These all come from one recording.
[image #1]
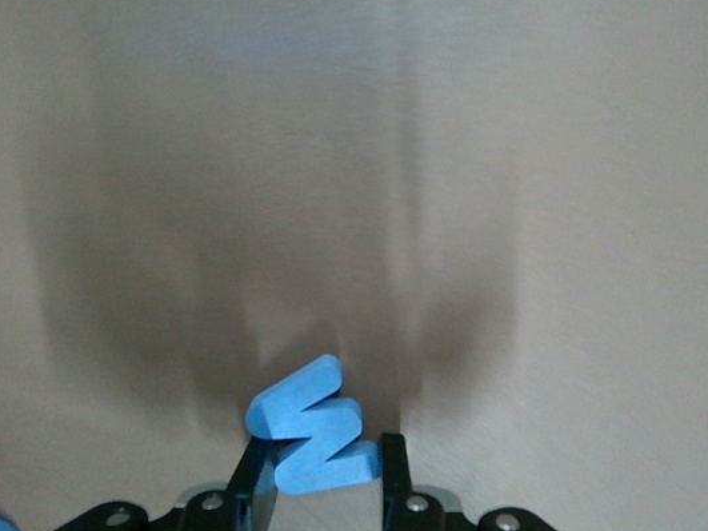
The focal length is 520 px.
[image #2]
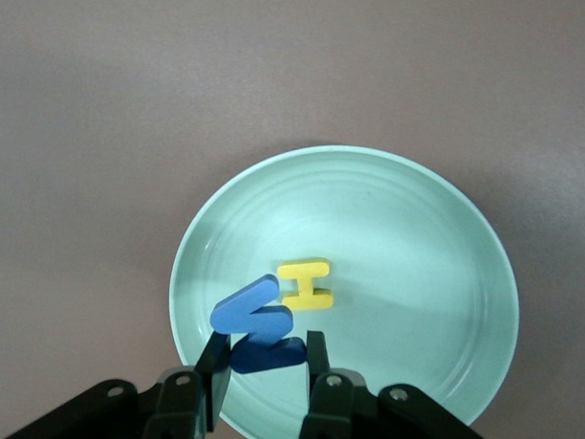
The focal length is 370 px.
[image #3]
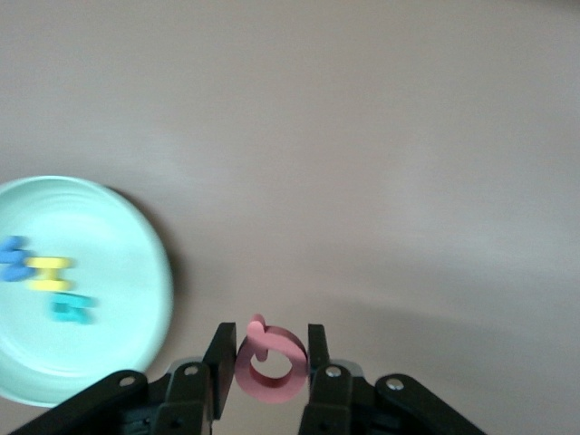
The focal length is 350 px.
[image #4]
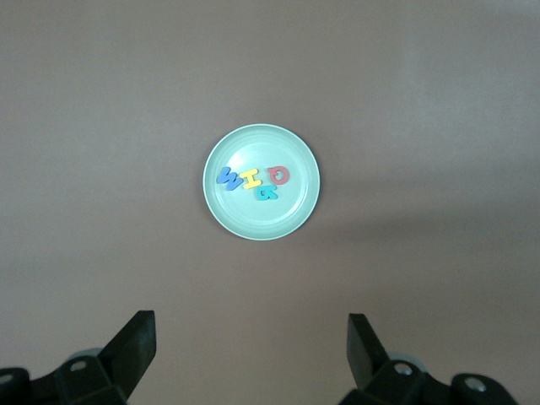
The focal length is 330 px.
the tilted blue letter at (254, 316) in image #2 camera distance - 14.6 centimetres.
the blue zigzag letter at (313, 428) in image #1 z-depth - 14.1 centimetres.
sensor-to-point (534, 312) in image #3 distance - 31.5 centimetres.
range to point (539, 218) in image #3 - 31.4 centimetres.
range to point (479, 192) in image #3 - 31.5 centimetres.
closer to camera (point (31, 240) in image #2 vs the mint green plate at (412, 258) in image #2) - The mint green plate at (412, 258) in image #2.
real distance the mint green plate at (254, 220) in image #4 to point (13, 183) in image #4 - 43.3 centimetres.
